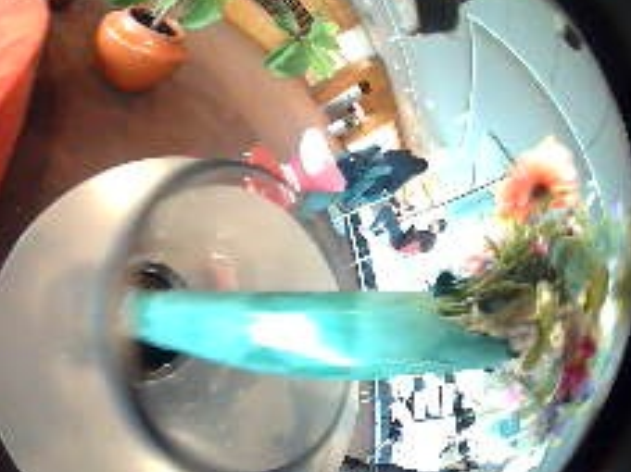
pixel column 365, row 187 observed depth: 2406 mm
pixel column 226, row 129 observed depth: 1674 mm
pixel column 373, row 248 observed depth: 3369 mm
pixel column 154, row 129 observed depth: 996 mm
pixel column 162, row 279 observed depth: 162 mm
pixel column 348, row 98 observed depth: 5711 mm
